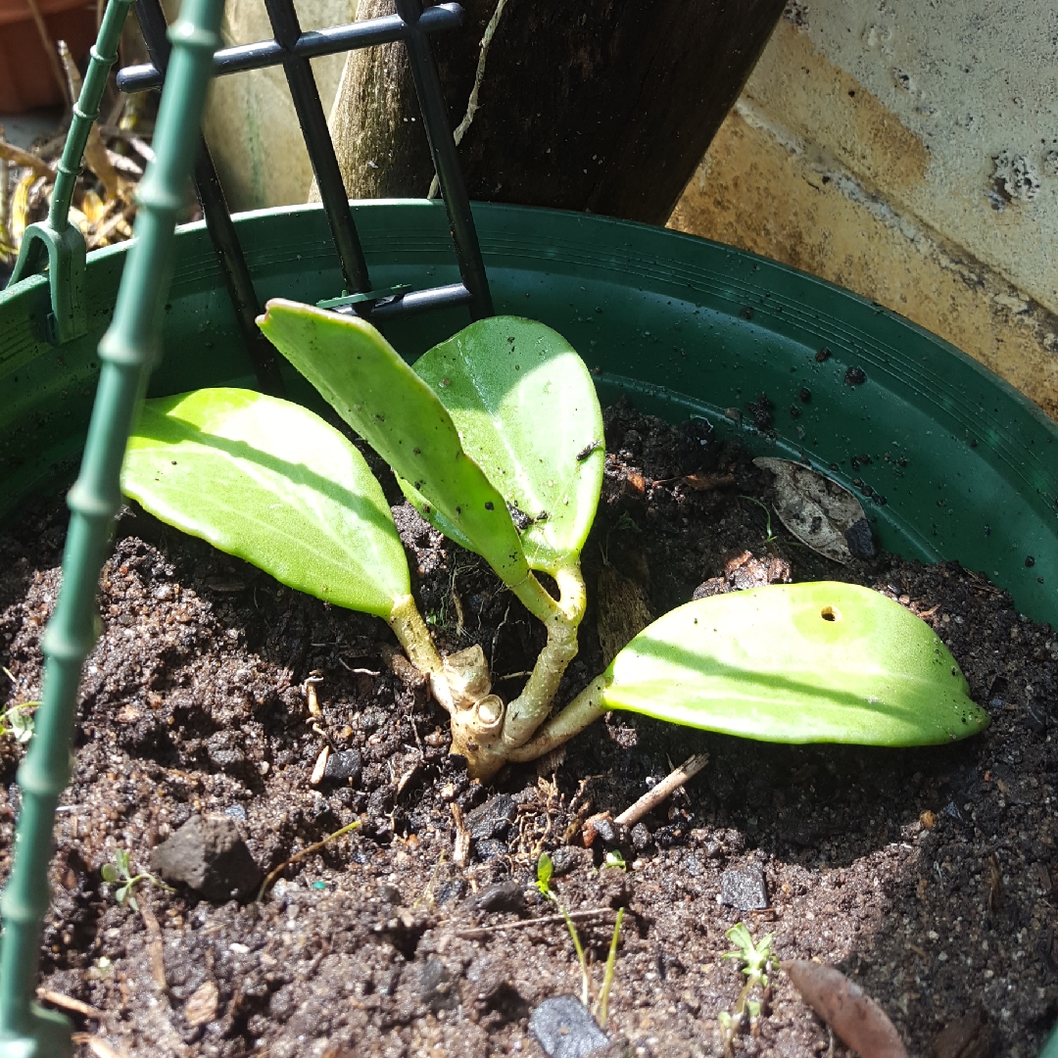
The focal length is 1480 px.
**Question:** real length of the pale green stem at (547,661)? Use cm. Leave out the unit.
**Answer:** 4

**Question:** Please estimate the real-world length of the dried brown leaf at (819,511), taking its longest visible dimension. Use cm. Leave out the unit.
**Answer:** 4

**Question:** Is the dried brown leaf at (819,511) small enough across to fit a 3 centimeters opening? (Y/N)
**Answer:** Y

